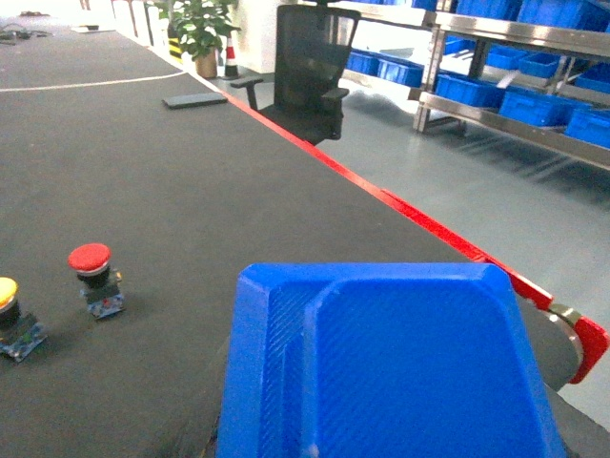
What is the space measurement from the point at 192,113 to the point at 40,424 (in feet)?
2.80

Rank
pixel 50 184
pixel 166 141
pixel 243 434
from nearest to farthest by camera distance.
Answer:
1. pixel 243 434
2. pixel 50 184
3. pixel 166 141

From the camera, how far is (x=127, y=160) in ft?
2.54

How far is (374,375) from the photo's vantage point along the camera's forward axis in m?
0.06

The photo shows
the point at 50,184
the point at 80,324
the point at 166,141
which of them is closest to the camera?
the point at 80,324

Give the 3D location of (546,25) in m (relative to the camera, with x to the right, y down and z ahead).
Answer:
(1.357, -1.242, 2.252)

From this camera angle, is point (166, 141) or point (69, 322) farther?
point (166, 141)

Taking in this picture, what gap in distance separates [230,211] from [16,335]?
333mm

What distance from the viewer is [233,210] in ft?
2.07

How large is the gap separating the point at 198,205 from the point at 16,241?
0.25m

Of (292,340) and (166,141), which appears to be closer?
(292,340)

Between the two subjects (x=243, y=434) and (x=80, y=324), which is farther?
(x=80, y=324)

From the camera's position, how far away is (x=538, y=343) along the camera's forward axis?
431 mm

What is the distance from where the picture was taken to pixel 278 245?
555 millimetres

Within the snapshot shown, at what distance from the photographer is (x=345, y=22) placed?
2.06 m

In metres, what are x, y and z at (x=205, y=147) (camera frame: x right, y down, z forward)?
(-0.238, -0.197, 0.843)

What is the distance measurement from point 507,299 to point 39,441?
0.39 m

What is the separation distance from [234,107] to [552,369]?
957 mm

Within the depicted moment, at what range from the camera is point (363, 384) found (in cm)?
6.2

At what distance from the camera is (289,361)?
65 mm

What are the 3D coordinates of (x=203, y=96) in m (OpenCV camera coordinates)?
(-0.317, -0.402, 1.101)

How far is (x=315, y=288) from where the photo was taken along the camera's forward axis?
0.246 ft

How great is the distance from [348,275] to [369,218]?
0.57 meters
